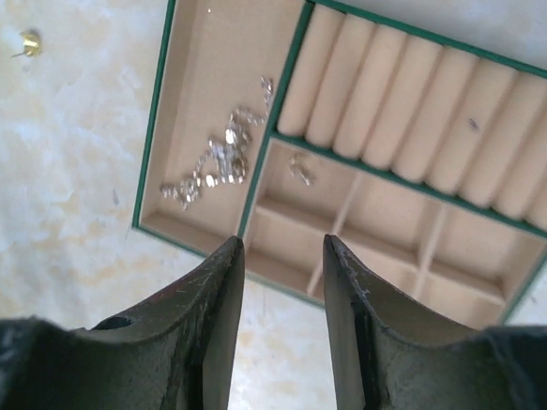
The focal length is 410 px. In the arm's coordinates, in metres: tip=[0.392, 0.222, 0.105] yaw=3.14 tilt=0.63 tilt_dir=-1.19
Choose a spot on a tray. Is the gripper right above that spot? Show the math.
Tray: at (157, 100)
Spot straight below the gripper: (324, 184)
Offset right in the image ≈ -0.088 m
Offset up in the image ≈ 0.045 m
Image right, in the arm's axes = (cos(yaw), sin(yaw)) = (cos(3.14), sin(3.14)) = (-1.000, 0.002)
Image up, in the arm's axes = (-sin(yaw), cos(yaw)) = (-0.002, -1.000)
Move = offset right × image right + offset up × image up = -0.088 × (-1.000, 0.002) + 0.045 × (-0.002, -1.000) = (0.088, -0.045) m
Goal = tip + move = (0.392, 0.222) + (0.088, -0.045) = (0.480, 0.177) m
Length of the move = √(0.088² + (-0.045)²) = 0.099 m
Lined up (within 0.02 m)? 0.099 ≥ 0.02, so no
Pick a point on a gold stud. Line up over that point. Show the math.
Gold stud: at (29, 43)
Spot straight below the gripper: (324, 184)
Offset right in the image ≈ -0.185 m
Offset up in the image ≈ 0.076 m
Image right, in the arm's axes = (cos(yaw), sin(yaw)) = (cos(3.14), sin(3.14)) = (-1.000, 0.002)
Image up, in the arm's axes = (-sin(yaw), cos(yaw)) = (-0.002, -1.000)
Move = offset right × image right + offset up × image up = -0.185 × (-1.000, 0.002) + 0.076 × (-0.002, -1.000) = (0.185, -0.076) m
Goal = tip + move = (0.392, 0.222) + (0.185, -0.076) = (0.577, 0.146) m
Length of the move = √(0.185² + (-0.076)²) = 0.200 m
Lined up before the move (within 0.02 m)? 0.200 ≥ 0.02, so no
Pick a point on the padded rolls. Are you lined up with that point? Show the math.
Padded rolls: at (420, 120)
Spot straight below the gripper: (324, 184)
Offset right in the image ≈ 0.047 m
Offset up in the image ≈ 0.039 m
Image right, in the arm's axes = (cos(yaw), sin(yaw)) = (cos(3.14), sin(3.14)) = (-1.000, 0.002)
Image up, in the arm's axes = (-sin(yaw), cos(yaw)) = (-0.002, -1.000)
Move = offset right × image right + offset up × image up = 0.047 × (-1.000, 0.002) + 0.039 × (-0.002, -1.000) = (-0.047, -0.039) m
Goal = tip + move = (0.392, 0.222) + (-0.047, -0.039) = (0.345, 0.183) m
Length of the move = √((-0.047)² + (-0.039)²) = 0.061 m
Lined up (within 0.02 m)? 0.061 ≥ 0.02, so no
